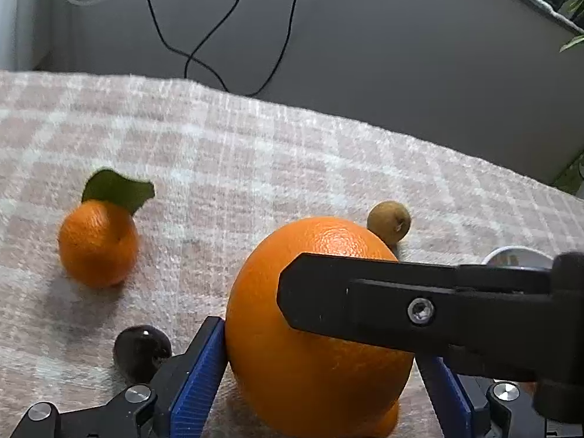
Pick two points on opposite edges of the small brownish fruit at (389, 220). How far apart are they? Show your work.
True size ≈ 2.4 cm
Edge pixels: (374, 207), (406, 234)
Apparent size = √((406 - 374)² + (234 - 207)²) = 42 px
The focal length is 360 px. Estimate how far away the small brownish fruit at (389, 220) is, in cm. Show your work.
Distance = focal length · true size / apparent size = 360 · 2.4 / 42 = 20.6 cm
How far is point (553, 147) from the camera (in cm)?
74.9
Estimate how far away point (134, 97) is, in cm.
21.3
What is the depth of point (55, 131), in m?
0.172
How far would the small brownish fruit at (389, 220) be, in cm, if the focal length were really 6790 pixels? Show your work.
Distance = focal length · true size / apparent size = 6790 · 2.4 / 42 = 388.0 cm
